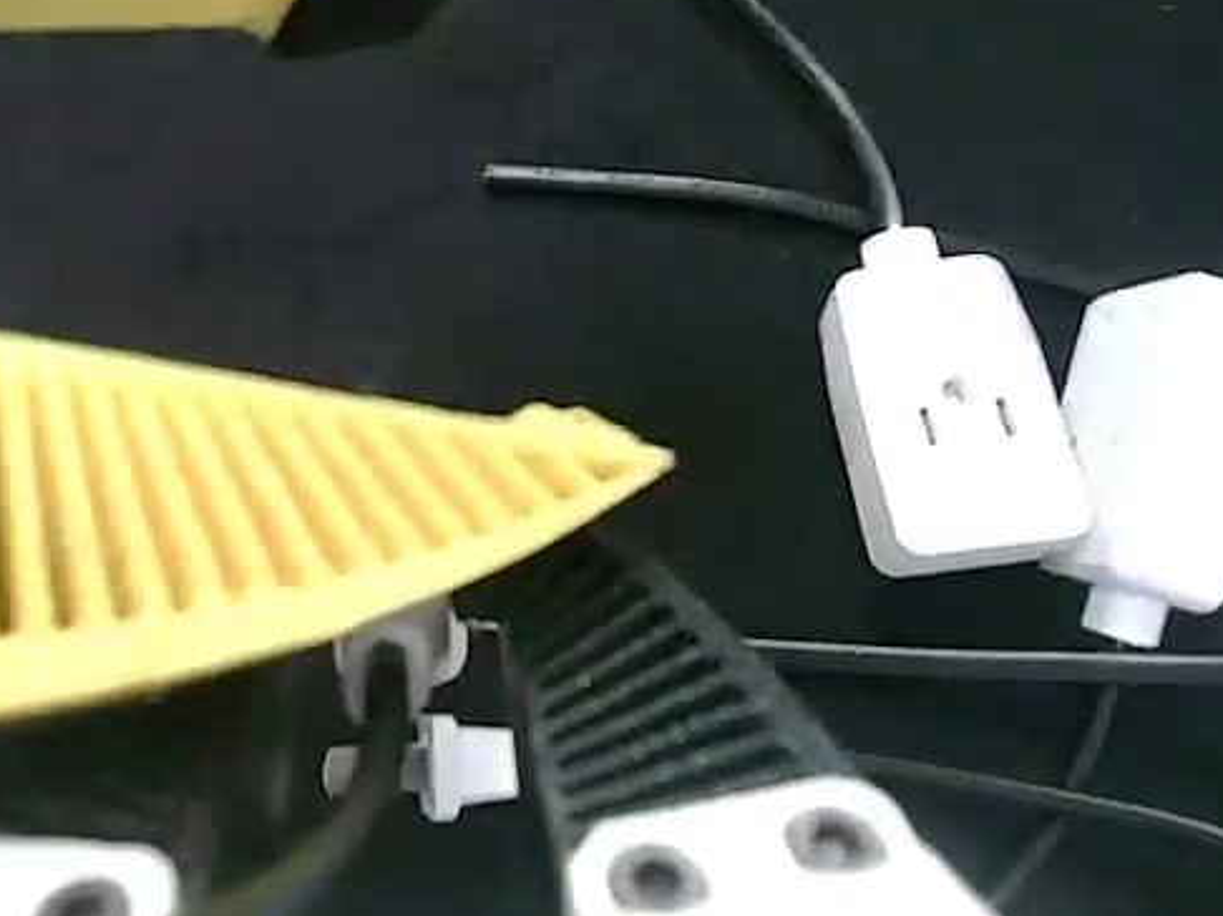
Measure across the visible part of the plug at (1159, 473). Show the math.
Actual size ≈ 5.8 cm
Endpoints: (1116, 640), (1211, 275)
Apparent size = √((1211 - 1116)² + (640 - 275)²) = 377 px
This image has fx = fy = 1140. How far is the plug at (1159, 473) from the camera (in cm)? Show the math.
Depth = focal length × actual size / apparent size = 1140 × 5.8 / 377 = 17.5 cm
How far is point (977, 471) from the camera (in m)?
0.176
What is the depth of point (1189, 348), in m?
0.173
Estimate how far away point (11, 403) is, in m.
0.071
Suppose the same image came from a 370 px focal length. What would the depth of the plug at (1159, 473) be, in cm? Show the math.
Depth = focal length × actual size / apparent size = 370 × 5.8 / 377 = 5.7 cm
